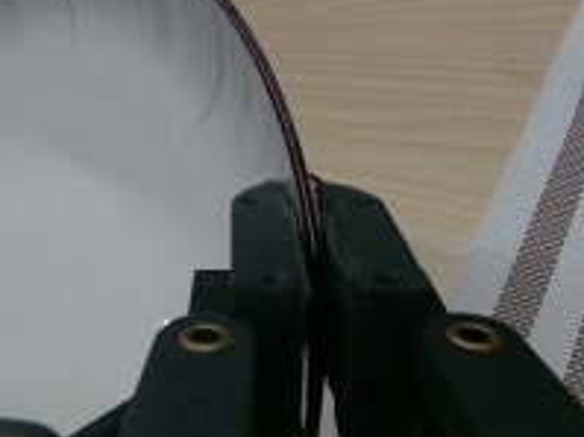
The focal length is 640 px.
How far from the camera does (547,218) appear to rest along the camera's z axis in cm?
20.8

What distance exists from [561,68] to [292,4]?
161 millimetres

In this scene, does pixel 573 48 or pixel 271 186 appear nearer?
pixel 271 186

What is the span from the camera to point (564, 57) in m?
0.259

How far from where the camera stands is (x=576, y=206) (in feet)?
0.681

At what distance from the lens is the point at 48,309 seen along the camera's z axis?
0.164 m

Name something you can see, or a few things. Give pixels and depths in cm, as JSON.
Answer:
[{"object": "plate", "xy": [33, 250], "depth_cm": 16.8}]

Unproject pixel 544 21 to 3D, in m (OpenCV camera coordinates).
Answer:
(0.108, -0.085, 0.278)

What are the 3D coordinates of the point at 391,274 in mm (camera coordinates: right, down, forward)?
(12, 7, 79)

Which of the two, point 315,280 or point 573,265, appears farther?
point 573,265

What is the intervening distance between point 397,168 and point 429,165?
0.012 metres

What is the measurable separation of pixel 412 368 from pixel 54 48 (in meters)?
0.130

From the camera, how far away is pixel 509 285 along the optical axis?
0.195 meters

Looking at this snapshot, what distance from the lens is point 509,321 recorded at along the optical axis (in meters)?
0.187

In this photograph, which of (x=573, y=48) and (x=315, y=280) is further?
(x=573, y=48)

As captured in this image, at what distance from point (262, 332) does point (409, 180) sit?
0.169 m

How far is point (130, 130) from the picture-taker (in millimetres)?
158

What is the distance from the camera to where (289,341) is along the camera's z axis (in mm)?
76
